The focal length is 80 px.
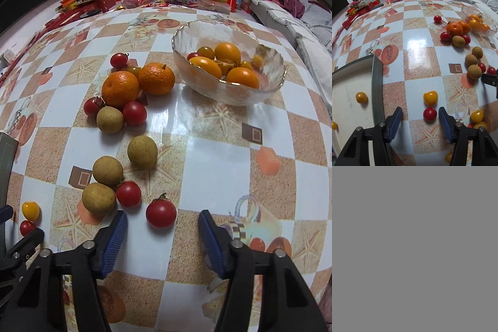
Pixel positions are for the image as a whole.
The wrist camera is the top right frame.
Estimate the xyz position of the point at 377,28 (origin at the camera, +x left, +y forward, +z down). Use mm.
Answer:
(120, 198, -173)

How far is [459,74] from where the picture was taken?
0.429 ft

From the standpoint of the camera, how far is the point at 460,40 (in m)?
0.127

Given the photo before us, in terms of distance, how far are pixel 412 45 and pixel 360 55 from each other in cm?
14.2

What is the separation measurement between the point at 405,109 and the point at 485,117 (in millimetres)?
151

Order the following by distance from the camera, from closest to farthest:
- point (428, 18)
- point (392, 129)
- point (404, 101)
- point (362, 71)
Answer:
point (392, 129), point (404, 101), point (362, 71), point (428, 18)

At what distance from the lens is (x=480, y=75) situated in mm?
106

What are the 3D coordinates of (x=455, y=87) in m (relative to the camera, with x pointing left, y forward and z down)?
(-0.068, 0.126, 0.006)

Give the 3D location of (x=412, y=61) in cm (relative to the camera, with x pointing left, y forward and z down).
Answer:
(0.5, 14.7, -3.9)

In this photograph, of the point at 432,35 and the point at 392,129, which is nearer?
the point at 392,129

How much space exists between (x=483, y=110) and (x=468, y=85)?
5.9 cm

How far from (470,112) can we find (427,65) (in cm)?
11.2

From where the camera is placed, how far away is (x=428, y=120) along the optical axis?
0.107 metres

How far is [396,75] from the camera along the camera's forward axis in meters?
0.144

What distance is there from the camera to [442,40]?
0.507ft

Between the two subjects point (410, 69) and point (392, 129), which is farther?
point (410, 69)

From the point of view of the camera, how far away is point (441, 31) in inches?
6.41

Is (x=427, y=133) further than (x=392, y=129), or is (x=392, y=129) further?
(x=427, y=133)

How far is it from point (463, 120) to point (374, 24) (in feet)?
1.194

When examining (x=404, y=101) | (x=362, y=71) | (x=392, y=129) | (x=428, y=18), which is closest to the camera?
(x=392, y=129)

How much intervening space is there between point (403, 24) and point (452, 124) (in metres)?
0.244

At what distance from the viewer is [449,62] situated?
0.139 m

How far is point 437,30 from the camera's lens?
0.165 metres
